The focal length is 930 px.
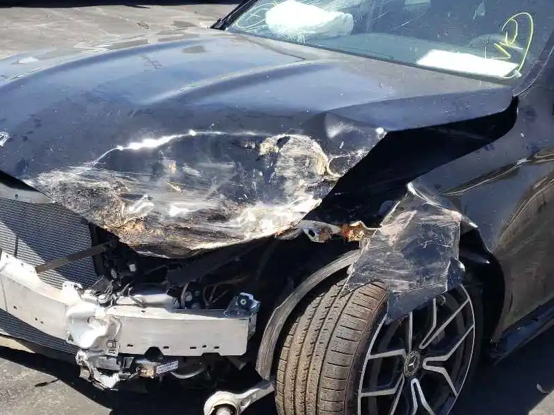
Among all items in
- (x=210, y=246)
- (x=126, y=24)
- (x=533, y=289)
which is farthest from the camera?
(x=126, y=24)

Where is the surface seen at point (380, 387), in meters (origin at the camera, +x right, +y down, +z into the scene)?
(0.34, 0.60, 3.07)

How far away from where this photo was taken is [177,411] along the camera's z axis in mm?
3506

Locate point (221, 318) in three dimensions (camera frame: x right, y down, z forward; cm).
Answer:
(-17, 35, 294)

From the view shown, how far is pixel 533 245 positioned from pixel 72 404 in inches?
71.2

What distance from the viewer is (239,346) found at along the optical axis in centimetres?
297

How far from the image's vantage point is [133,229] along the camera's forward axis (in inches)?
110

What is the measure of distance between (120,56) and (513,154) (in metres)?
1.59

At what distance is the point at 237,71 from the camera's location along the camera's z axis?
351 centimetres

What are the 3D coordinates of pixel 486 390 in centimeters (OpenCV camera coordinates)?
(87, 76, 382)

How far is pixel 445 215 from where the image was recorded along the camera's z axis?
289cm

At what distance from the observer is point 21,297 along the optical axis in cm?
310

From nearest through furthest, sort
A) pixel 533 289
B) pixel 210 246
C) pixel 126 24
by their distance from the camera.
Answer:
pixel 210 246
pixel 533 289
pixel 126 24

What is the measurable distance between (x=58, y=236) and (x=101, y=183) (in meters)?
0.37

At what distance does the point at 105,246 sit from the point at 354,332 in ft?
2.80

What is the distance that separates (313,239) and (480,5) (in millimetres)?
1581

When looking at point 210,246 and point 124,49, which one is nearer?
point 210,246

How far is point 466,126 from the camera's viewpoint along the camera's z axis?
10.5 ft

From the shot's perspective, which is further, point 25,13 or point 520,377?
point 25,13

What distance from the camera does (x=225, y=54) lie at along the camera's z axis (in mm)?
3799

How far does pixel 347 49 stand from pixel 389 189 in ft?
3.42

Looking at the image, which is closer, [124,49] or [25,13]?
[124,49]

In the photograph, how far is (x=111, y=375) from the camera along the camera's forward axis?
2.99 m
